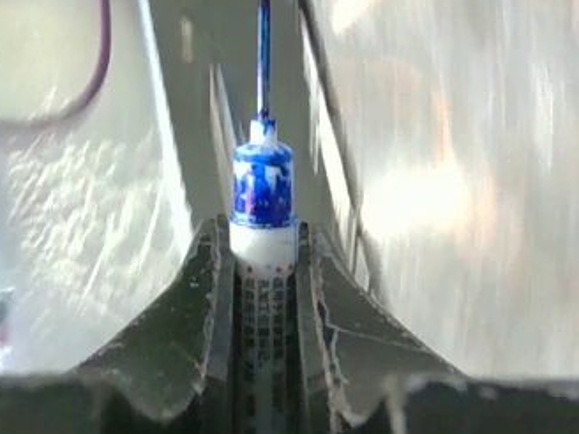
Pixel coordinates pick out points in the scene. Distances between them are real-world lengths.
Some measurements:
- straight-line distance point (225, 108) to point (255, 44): 0.037 m.
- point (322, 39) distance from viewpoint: 0.299 m.
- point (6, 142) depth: 0.613 m.
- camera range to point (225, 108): 0.353 m.
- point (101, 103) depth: 0.463 m.
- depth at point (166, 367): 0.080 m.
